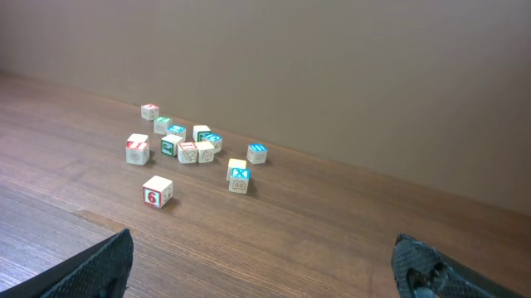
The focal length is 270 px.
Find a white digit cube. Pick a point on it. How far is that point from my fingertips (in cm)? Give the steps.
Where the fingertips would meet: at (262, 246), depth ≈ 9.5 cm
White digit cube: at (241, 174), depth ≈ 44.2 cm
Forward = object depth - fingertip depth = 44.2 - 9.5 = 34.7 cm
Right of the fingertips ≈ -3.6 cm
Down from the fingertips ≈ 0.8 cm
Distance = √(forward² + right² + down²) = √(34.7² + (-3.6)² + 0.8²) = 34.9 cm
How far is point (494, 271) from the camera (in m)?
0.381
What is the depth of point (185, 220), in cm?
36.5
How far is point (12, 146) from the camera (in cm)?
45.5
